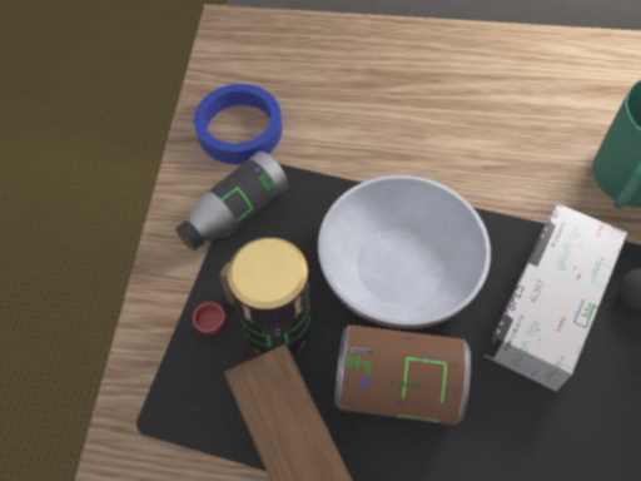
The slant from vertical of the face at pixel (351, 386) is 46 deg.
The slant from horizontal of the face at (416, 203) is 43 deg.
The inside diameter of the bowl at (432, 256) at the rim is 16 cm.
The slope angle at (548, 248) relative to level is 0 deg.
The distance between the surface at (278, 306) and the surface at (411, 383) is 13 cm.
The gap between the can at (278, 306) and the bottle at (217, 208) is 7 cm.
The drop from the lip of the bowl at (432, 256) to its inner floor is 4 cm.
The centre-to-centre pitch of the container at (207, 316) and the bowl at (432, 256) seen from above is 20 cm.
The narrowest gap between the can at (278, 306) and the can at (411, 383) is 3 cm.
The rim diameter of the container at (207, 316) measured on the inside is 3 cm.
